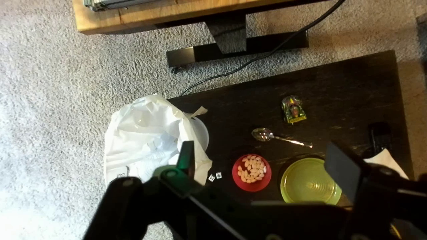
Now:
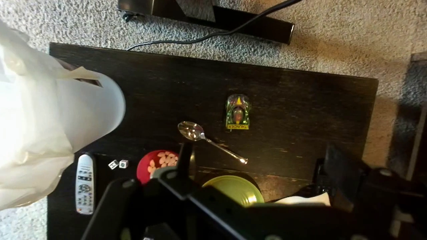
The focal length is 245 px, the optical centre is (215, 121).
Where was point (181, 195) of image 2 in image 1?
on the gripper
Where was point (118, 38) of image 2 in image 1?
[170, 88]
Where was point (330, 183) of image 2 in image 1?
[386, 141]
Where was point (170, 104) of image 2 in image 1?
[240, 119]
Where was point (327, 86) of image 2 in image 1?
[354, 68]
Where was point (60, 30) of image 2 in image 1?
[127, 97]
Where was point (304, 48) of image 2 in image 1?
[321, 45]
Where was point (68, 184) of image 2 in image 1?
hidden
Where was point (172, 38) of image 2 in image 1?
[212, 74]
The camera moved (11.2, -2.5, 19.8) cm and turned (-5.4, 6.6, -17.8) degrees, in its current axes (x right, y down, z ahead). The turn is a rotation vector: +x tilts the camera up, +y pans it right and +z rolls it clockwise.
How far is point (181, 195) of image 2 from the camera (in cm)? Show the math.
Same point in image 1: it moves with the camera, so can't triangulate
Depth by eye ≈ 9.9 cm
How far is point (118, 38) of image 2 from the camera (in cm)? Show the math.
Same point in image 1: (170, 88)
Lens distortion: small
With the camera's turn undone = (170, 88) rotated by (5.4, -6.6, 17.8) degrees = (156, 46)
Parallax in x = 156 − 118 = 38 px
Pixels from centre = 156 − 215 = -59 px
Depth = (focal length × move right − pixels from centre × move ahead) / parallax = (245 × 11.2 − (-59) × 19.8) / 38 = (2744 − (-1168.2)) / 38 = 3912.2 / 38 = 103.0 cm
